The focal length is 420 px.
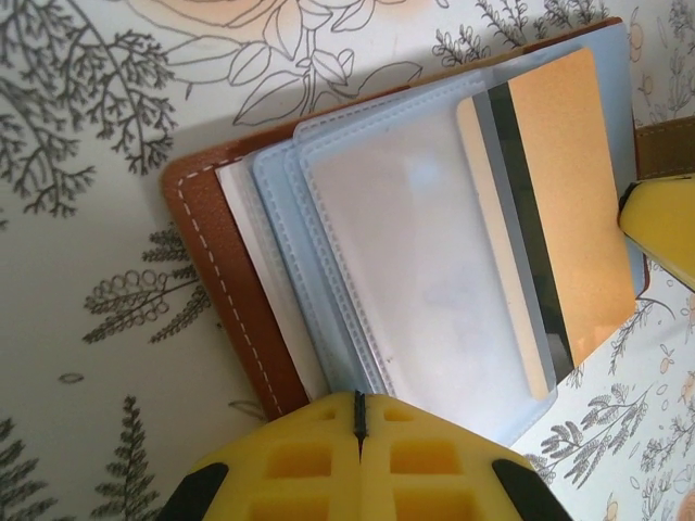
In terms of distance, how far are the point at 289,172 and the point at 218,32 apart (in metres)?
0.029

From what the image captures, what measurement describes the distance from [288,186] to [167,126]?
0.077 feet

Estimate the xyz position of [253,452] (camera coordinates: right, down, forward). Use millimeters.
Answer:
(-16, 31, 68)

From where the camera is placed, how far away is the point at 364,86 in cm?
9.5

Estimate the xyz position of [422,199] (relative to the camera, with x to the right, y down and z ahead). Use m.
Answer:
(0.015, -0.013, 0.091)

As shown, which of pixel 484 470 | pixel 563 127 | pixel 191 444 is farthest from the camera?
pixel 563 127

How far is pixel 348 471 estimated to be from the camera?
0.202 feet

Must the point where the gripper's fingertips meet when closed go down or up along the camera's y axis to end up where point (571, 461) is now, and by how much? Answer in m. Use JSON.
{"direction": "down", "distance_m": 0.045}

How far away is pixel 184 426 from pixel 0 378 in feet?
0.100

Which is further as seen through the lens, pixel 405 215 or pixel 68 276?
pixel 405 215

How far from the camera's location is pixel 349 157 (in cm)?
8.0

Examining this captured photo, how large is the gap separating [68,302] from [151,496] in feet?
0.131

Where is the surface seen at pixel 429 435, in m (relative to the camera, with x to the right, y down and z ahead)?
(0.013, 0.030, 0.071)

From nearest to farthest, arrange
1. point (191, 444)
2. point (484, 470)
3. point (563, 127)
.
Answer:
point (484, 470)
point (191, 444)
point (563, 127)

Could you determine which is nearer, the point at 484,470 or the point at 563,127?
the point at 484,470

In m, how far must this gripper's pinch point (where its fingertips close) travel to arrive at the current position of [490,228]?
0.054

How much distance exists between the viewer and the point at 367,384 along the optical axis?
9.0cm

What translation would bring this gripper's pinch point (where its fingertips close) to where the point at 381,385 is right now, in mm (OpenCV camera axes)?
(5, -8, -3)

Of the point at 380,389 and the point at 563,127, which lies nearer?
the point at 380,389

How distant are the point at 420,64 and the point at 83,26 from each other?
0.071 m

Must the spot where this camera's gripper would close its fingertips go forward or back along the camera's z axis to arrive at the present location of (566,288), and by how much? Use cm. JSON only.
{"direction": "forward", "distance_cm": 2.6}

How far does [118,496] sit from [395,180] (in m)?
0.079

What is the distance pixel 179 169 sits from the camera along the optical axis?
0.237 ft

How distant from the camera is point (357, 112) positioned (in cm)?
8.3

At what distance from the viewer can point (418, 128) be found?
0.088 meters

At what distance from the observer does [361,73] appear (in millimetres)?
94

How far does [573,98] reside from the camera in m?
0.113
